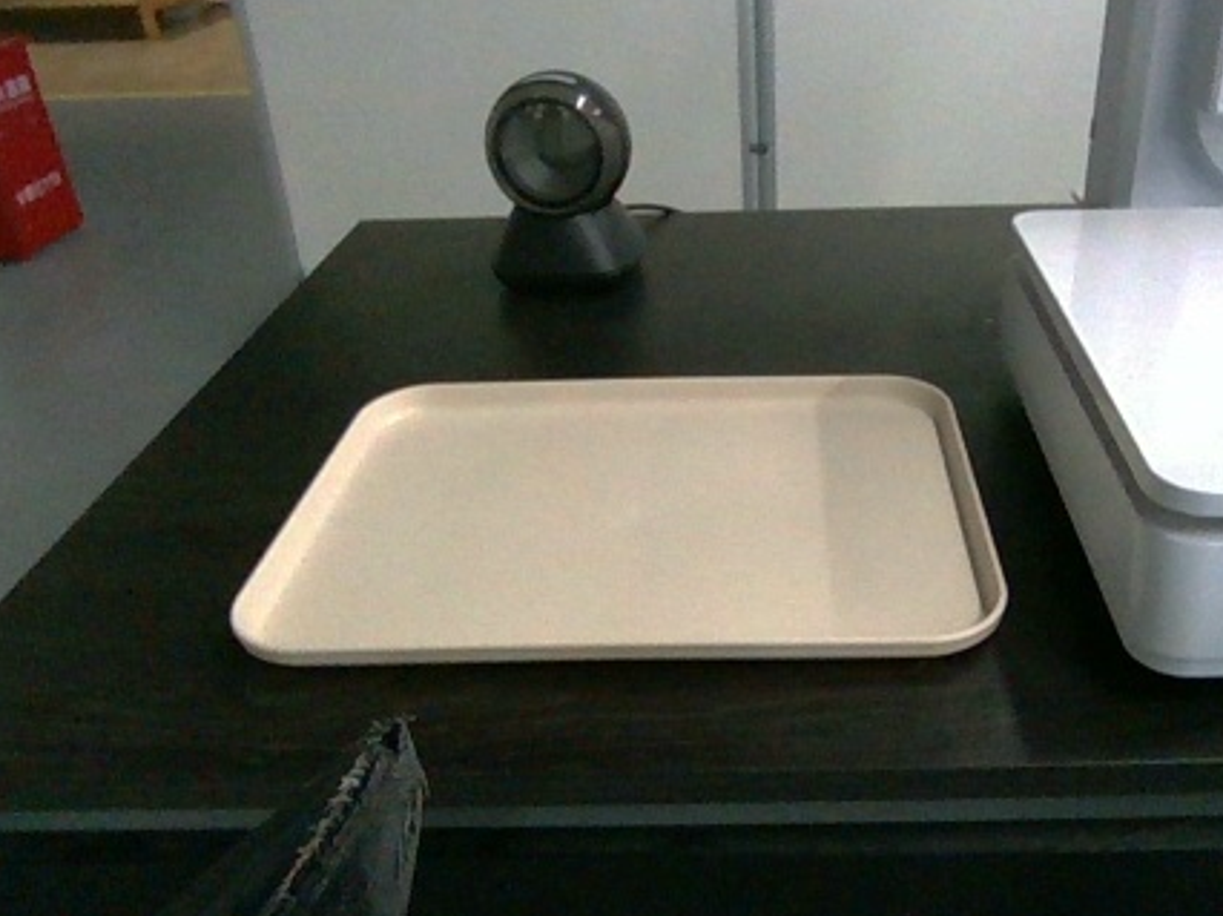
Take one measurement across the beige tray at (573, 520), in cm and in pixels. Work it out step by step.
True size ≈ 30.0 cm
Endpoints: (284, 524), (981, 515)
Size in the image = sqrt((981 - 284)^2 + (524 - 515)^2) = 697 px
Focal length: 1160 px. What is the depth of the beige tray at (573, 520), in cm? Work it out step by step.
Distance = focal length * true size / size in the image = 1160 * 30.0 / 697 = 49.9 cm
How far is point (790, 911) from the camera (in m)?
0.397
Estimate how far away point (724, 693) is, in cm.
41.9
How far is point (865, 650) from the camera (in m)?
0.426
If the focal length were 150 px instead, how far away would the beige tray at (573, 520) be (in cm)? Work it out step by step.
Distance = focal length * true size / size in the image = 150 * 30.0 / 697 = 6.5 cm
